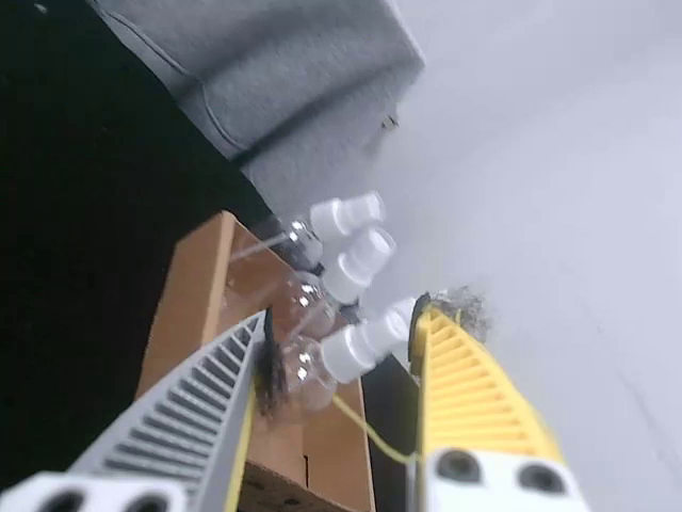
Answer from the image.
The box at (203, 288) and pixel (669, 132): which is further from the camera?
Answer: pixel (669, 132)
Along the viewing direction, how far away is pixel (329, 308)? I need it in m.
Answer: 0.267 meters
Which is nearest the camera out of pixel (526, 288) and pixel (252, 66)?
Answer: pixel (252, 66)
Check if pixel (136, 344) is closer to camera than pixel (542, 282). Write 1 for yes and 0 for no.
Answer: 1
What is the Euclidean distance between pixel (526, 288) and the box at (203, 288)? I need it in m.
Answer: 1.038 meters
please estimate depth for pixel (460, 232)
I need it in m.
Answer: 1.358 meters
